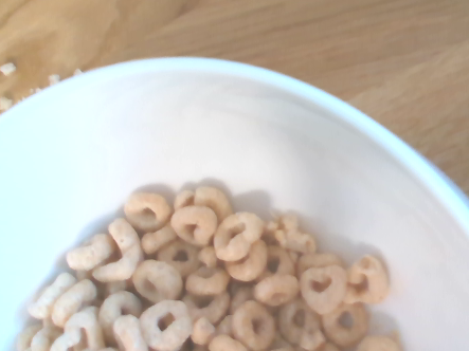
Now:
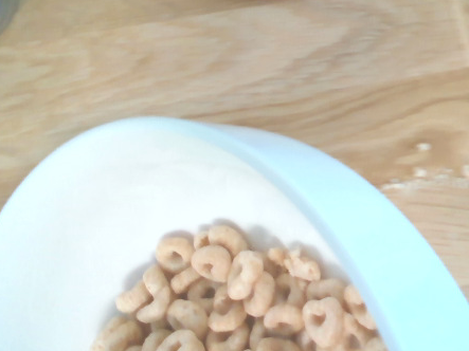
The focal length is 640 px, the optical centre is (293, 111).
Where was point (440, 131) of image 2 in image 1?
[30, 41]
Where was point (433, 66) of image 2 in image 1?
out of view
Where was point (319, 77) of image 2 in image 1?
out of view
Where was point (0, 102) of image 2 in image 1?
out of view
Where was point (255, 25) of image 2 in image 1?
out of view
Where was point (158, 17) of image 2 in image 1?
out of view
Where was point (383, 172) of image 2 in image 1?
out of view
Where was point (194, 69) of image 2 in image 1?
out of view
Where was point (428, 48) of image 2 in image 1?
out of view
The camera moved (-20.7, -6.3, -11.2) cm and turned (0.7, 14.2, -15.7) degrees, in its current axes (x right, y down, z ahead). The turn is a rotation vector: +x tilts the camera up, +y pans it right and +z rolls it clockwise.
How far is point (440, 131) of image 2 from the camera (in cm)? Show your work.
Same point in image 1: (30, 41)
Lens distortion: small
Without the rotation = (30, 41) rotated by (-0.7, -14.2, 15.7) degrees = (-144, -63)
Parallax in x = -144 - 440 = -584 px
Pixels from centre = -144 - 293 = -437 px
Depth = (focal length · move right - pixels from centre · move ahead) / parallax = (640 · (-20.7) - (-437) · (-11.2)) / (-584) = (-13248 - 4894.4) / (-584) = -18142.4 / (-584) = 31.1 cm
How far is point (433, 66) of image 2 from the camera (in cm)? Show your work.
Same point in image 1: out of view, so can't triangulate
Depth by eye ≈ 31.9 cm
